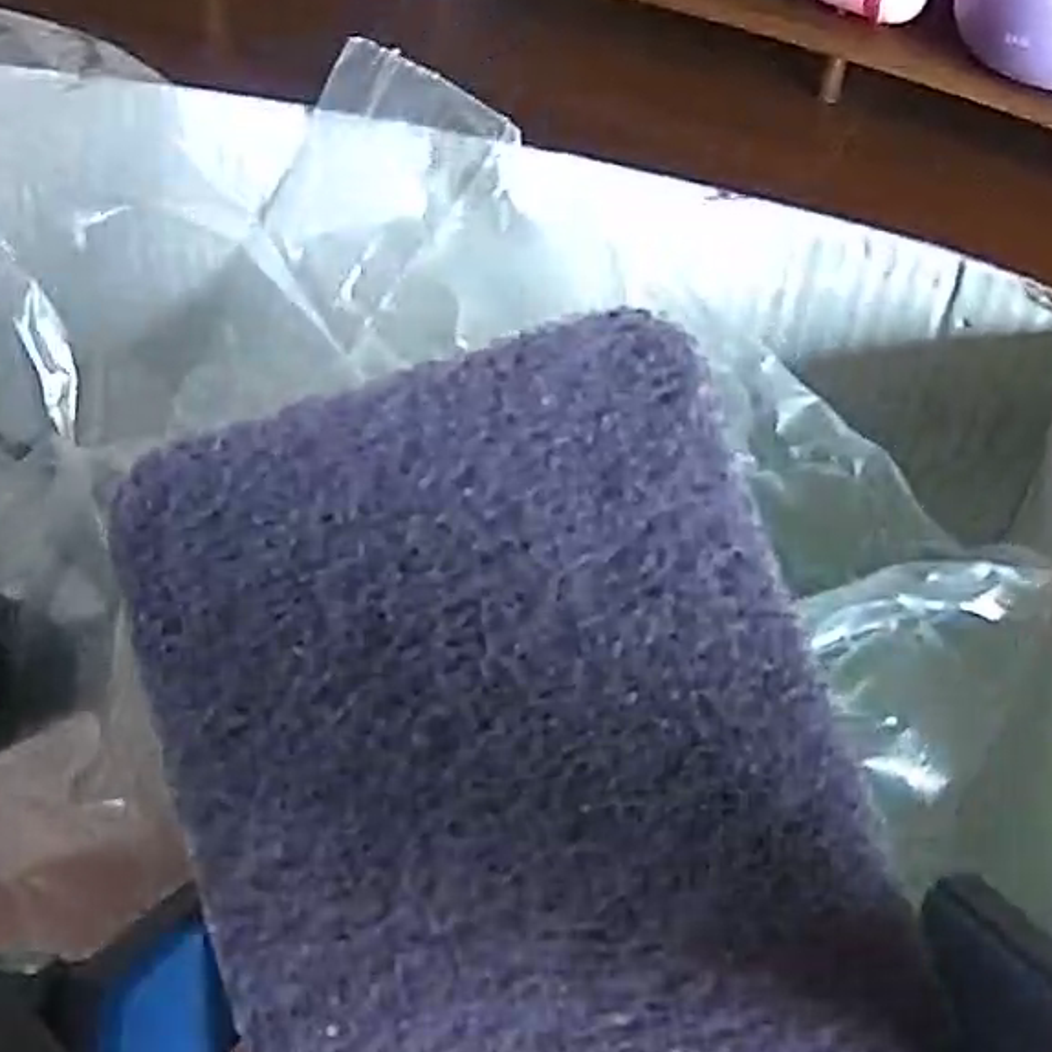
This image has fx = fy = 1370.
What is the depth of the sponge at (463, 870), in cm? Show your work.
Real size: about 6.0 cm
Endpoints: (214, 949), (848, 749)
Size in pixels = sqrt((848 - 214)^2 + (949 - 749)^2) = 665 px
Distance from the camera = focal length * real size / size in pixels = 1370 * 6.0 / 665 = 12.4 cm
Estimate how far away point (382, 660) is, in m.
0.124
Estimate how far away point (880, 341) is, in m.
0.232
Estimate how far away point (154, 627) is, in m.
0.124
